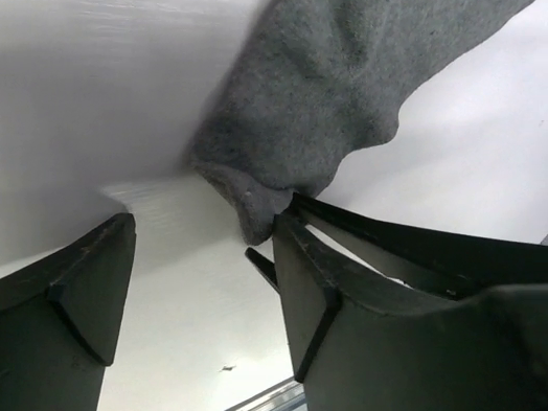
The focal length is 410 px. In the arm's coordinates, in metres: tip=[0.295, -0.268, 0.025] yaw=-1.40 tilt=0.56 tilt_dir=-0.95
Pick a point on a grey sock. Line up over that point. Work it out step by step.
Grey sock: at (367, 21)
Where the gripper would land: (186, 200)
Gap right in the image: about 0.060 m
Gap up in the image: about 0.063 m
Image right, in the arm's axes = (cos(yaw), sin(yaw)) = (cos(-1.40), sin(-1.40)) = (0.170, -0.985)
Image up, in the arm's axes = (-sin(yaw), cos(yaw)) = (0.985, 0.170)
Move = gap right * image right + gap up * image up = 0.060 * (0.170, -0.985) + 0.063 * (0.985, 0.170) = (0.072, -0.048) m
Goal = tip + move = (0.295, -0.268) + (0.072, -0.048) = (0.367, -0.316) m
Length of the move = sqrt(0.072^2 + (-0.048)^2) = 0.087 m
Lined up already (within 0.02 m)? 0.087 >= 0.02, so no
